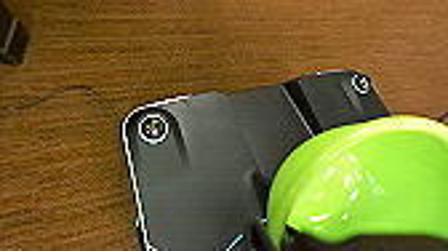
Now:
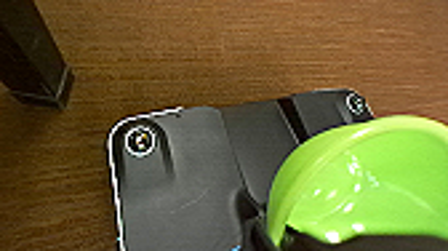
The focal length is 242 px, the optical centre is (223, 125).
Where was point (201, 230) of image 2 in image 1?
[217, 211]
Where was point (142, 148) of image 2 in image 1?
[156, 134]
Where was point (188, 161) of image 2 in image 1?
[200, 146]
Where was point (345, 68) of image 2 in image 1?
[349, 51]
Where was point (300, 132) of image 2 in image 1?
[308, 115]
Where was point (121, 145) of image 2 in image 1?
[134, 132]
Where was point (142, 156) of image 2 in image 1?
[156, 142]
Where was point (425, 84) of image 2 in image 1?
[430, 63]
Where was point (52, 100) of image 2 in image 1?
moved
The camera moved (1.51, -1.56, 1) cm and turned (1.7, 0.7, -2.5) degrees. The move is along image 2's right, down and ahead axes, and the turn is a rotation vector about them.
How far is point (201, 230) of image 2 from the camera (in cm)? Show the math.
In image 1: (217, 211)
Lens distortion: small
Corrected for the turn = (217, 211) rotated by (-1.7, -0.7, 2.5) degrees = (210, 219)
Parallax in y = 219 - 230 = -11 px
Pixels from centre = 219 - 125 = 94 px
Depth = (focal length * move down - pixels from centre * move ahead) / parallax = (242 * (-1.56) - 94 * 1) / (-11) = (-377.52 - 94) / (-11) = -471.52 / (-11) = 42.9 cm
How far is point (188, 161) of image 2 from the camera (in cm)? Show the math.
In image 1: (200, 146)
Lens distortion: small
Corrected for the turn = (200, 146) rotated by (-1.7, -0.7, 2.5) degrees = (196, 152)
Parallax in y = 152 - 161 = -9 px, too small to triangulate
Depth by eye: about 46.7 cm
